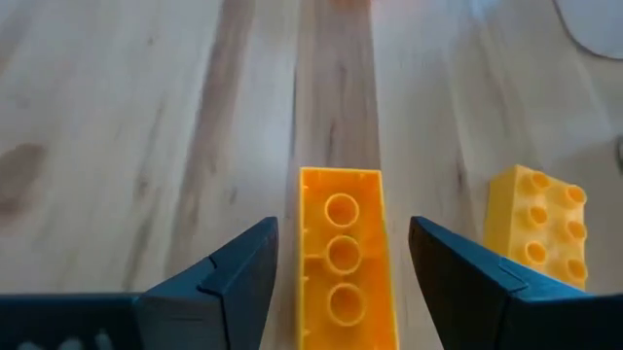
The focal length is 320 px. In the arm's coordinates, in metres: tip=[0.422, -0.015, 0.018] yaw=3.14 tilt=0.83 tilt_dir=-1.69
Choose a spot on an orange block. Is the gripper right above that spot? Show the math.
Orange block: at (340, 233)
Spot straight below the gripper: (345, 232)
Error right in the picture ≈ -0.002 m
Error up in the picture ≈ 0.001 m
Picture right, in the arm's axes = (cos(yaw), sin(yaw)) = (cos(3.14), sin(3.14)) = (-1.000, 0.002)
Picture up, in the arm's axes = (-sin(yaw), cos(yaw)) = (-0.002, -1.000)
Move = error right × picture right + error up × picture up = -0.002 × (-1.000, 0.002) + 0.001 × (-0.002, -1.000) = (0.002, -0.001) m
New position = tip + move = (0.422, -0.015) + (0.002, -0.001) = (0.424, -0.016) m
Length of the move = √(0.002² + (-0.001)²) = 0.002 m
Lined up (within 0.02 m)? 0.002 < 0.02, so yes
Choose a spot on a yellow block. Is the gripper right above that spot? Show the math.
Yellow block: at (535, 224)
Spot straight below the gripper: (345, 232)
Error right in the picture ≈ 0.076 m
Error up in the picture ≈ 0.006 m
Picture right, in the arm's axes = (cos(yaw), sin(yaw)) = (cos(3.14), sin(3.14)) = (-1.000, 0.002)
Picture up, in the arm's axes = (-sin(yaw), cos(yaw)) = (-0.002, -1.000)
Move = error right × picture right + error up × picture up = 0.076 × (-1.000, 0.002) + 0.006 × (-0.002, -1.000) = (-0.076, -0.006) m
New position = tip + move = (0.422, -0.015) + (-0.076, -0.006) = (0.346, -0.021) m
Length of the move = √((-0.076)² + (-0.006)²) = 0.076 m
Lined up (within 0.02 m)? 0.076 ≥ 0.02, so no
